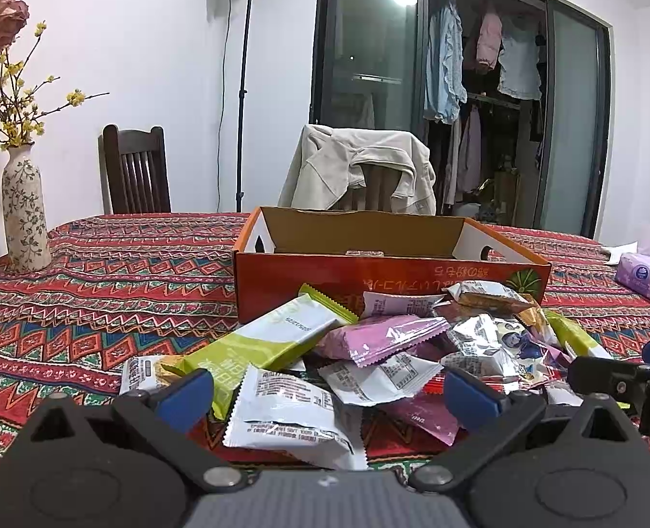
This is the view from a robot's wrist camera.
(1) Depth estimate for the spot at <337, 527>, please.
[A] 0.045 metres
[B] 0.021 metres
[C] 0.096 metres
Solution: A
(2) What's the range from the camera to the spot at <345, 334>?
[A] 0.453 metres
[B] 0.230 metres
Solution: B
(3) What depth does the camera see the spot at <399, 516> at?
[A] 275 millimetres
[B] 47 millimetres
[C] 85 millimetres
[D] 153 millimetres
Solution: B
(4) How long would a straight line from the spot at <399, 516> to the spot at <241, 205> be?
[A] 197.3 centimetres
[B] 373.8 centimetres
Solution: A
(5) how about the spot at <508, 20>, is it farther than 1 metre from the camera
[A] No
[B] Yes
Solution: B
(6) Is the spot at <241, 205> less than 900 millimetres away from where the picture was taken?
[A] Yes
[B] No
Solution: B
